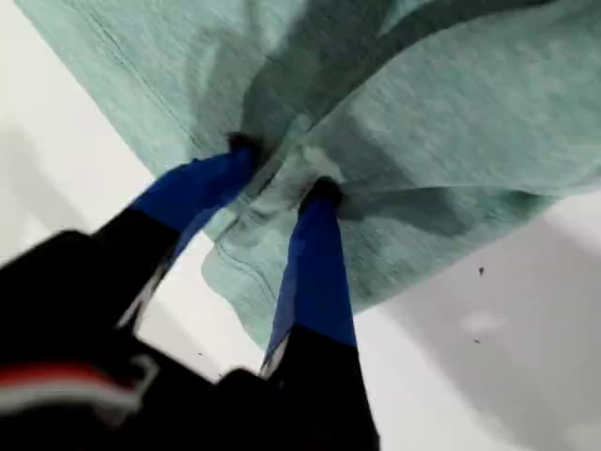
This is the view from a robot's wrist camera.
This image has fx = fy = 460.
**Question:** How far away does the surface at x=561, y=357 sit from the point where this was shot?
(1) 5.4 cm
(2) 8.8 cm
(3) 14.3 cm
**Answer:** (3)

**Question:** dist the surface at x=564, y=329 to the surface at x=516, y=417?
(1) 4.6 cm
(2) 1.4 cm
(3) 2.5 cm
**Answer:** (1)

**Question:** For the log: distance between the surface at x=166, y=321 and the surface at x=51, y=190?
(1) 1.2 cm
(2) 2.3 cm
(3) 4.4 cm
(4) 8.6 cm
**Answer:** (4)

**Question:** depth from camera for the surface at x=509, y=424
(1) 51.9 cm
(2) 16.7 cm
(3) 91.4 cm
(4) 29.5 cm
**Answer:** (2)

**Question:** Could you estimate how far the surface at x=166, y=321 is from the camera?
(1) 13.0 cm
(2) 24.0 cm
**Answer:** (2)

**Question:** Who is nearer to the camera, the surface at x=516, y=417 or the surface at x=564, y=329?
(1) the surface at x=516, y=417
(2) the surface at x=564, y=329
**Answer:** (2)

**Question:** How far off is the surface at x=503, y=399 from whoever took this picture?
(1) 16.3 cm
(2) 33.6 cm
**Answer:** (1)

